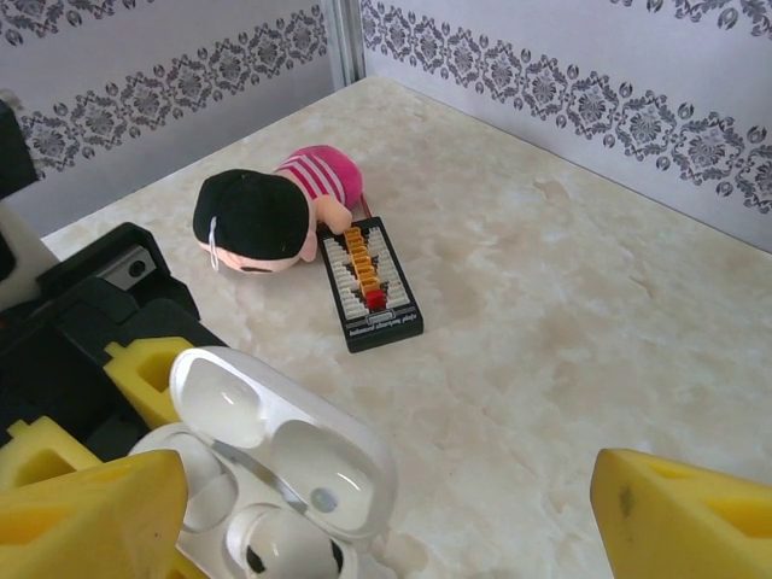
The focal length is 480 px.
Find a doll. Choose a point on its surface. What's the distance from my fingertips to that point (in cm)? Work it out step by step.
Where the fingertips would meet: pixel (389, 473), depth: about 9.3 cm
Doll: pixel (256, 220), depth: about 40.1 cm
Forward = object depth - fingertip depth = 40.1 - 9.3 = 30.8 cm
Right of the fingertips: about -11.1 cm
Down from the fingertips: about -9.8 cm
Distance = sqrt(forward^2 + right^2 + down^2) = sqrt(30.8^2 + (-11.1)^2 + (-9.8)^2) = 34.2 cm
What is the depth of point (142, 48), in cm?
55.3
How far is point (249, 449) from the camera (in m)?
0.10
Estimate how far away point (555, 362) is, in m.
0.39
